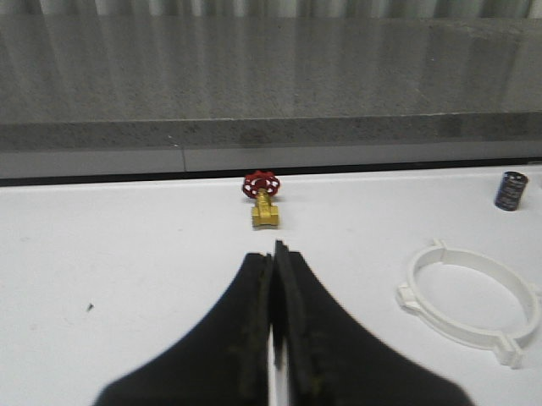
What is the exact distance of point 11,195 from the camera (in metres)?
0.576

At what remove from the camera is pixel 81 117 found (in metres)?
0.559

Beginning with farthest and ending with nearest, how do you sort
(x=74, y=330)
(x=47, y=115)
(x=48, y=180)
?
1. (x=48, y=180)
2. (x=47, y=115)
3. (x=74, y=330)

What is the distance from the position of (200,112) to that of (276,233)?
204 mm

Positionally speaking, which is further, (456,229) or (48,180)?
(48,180)

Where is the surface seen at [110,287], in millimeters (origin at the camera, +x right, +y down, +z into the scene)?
(-170, 108, 440)

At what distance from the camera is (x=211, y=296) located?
430mm

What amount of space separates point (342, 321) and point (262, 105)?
540mm

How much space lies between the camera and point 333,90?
2.140ft

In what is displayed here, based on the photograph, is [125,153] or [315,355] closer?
[315,355]

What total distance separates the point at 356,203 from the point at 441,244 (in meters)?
0.129

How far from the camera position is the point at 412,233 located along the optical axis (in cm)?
51.4

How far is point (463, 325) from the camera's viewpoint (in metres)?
0.380

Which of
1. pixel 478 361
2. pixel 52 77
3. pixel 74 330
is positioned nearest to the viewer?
pixel 478 361

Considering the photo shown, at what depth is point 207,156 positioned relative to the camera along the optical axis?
1.967 ft

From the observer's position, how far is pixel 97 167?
0.595 meters

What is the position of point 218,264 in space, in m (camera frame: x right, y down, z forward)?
(-0.061, 0.090, 0.469)

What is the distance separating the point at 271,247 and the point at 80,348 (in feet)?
0.723

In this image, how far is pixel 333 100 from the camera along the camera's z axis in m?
0.617

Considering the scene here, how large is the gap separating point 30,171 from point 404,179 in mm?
534

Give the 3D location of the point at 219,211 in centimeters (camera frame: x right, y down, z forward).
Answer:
(-6.9, 3.6, 55.2)

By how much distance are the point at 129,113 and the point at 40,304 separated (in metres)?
0.267

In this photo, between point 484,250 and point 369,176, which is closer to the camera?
point 484,250
